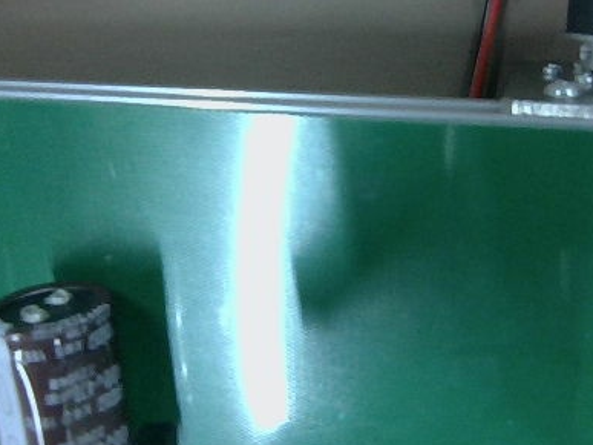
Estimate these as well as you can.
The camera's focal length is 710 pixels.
How far away does the surface at [541, 212] sit from the point where this was shot? Tell me briefly.

The surface at [541, 212] appears at a camera distance of 144 mm.

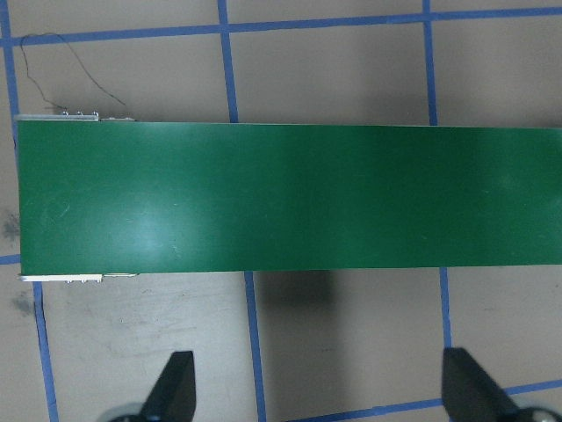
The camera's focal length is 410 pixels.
How far away does the surface at [150, 217] sit from the point where this was shot? Tell me briefly.

The surface at [150, 217] appears at a camera distance of 410 mm.

